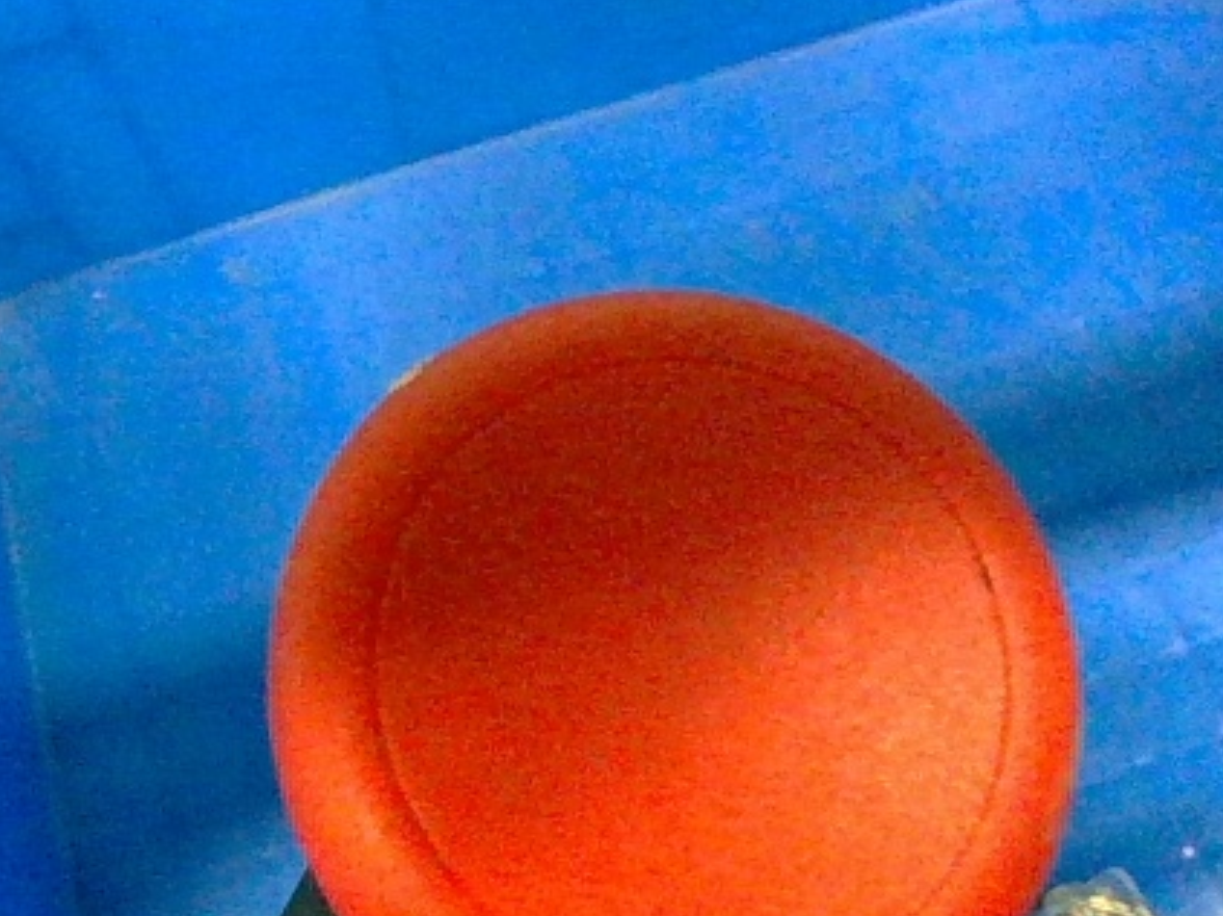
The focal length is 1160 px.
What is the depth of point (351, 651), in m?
0.061
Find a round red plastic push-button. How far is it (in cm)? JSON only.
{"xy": [677, 692], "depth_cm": 6.1}
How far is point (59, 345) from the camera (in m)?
0.315
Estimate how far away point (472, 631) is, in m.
0.061
